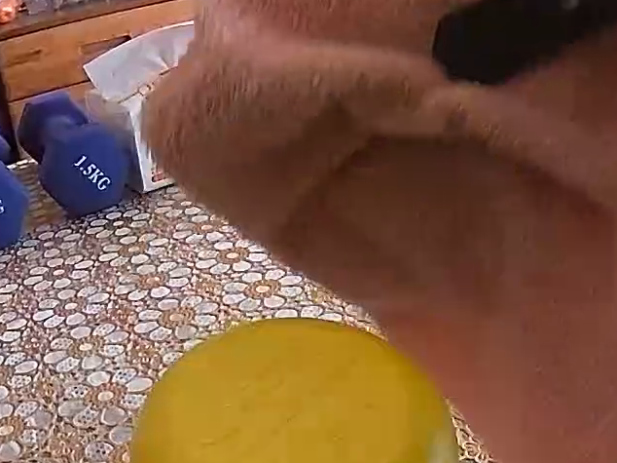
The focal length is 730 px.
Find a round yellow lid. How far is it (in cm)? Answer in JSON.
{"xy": [294, 453], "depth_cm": 11.3}
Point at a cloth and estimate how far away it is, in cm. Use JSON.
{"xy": [370, 189], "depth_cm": 16.4}
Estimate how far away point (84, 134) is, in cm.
47.4
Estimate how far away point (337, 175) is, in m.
0.165
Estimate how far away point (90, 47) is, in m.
1.550
